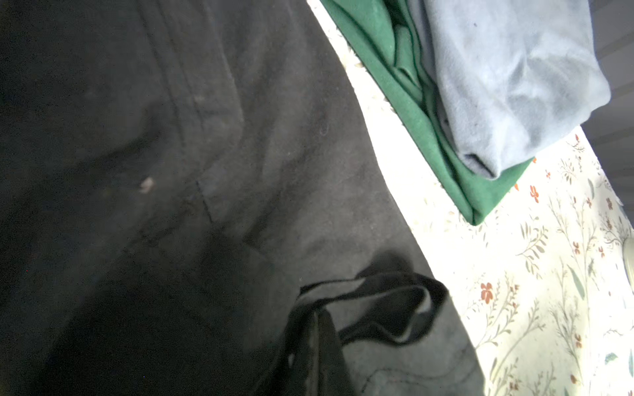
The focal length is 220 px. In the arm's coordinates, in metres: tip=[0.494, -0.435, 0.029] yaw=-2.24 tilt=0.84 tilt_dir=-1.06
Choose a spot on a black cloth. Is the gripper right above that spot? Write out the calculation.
Black cloth: at (194, 193)
Going straight down, the gripper lands at: (306, 321)
Gap right in the image ~ -0.052 m
Gap up in the image ~ 0.048 m
Image right, in the arm's axes = (cos(yaw), sin(yaw)) = (cos(-2.24), sin(-2.24)) = (-0.620, -0.784)
Image up, in the arm's axes = (-sin(yaw), cos(yaw)) = (0.784, -0.620)
Move = gap right * image right + gap up * image up = -0.052 * (-0.620, -0.784) + 0.048 * (0.784, -0.620) = (0.070, 0.011) m
Goal = tip + move = (0.494, -0.435) + (0.070, 0.011) = (0.564, -0.424) m
Distance to move = sqrt(0.070**2 + 0.011**2) = 0.071 m
Lined up (within 0.02 m)? 0.071 >= 0.02, so no
